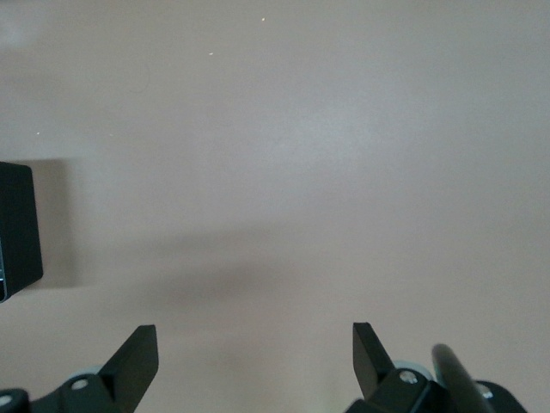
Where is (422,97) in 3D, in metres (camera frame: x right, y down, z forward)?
(0.270, -0.205, 0.614)

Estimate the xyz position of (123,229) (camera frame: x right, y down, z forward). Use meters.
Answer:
(-0.298, 0.042, 0.642)

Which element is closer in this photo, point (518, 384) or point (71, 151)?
point (71, 151)

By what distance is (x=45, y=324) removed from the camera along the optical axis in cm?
66.0

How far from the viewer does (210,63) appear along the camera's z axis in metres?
0.610

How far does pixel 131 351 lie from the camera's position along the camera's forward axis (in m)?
0.130

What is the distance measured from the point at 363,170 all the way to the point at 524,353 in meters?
0.495

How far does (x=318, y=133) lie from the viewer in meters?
0.622

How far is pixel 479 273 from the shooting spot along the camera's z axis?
2.123 feet

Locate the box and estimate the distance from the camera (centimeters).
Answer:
(16,228), 56.1 centimeters

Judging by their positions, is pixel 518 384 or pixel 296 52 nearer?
pixel 296 52

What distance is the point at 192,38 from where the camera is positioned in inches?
23.84

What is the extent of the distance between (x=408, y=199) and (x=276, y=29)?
40.0 cm

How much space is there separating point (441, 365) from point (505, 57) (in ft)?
2.051

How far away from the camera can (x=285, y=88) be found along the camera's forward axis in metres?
0.614

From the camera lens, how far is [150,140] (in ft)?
2.049

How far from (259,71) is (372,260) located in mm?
415

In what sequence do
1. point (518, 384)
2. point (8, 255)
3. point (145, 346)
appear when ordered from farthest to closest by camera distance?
1. point (518, 384)
2. point (8, 255)
3. point (145, 346)
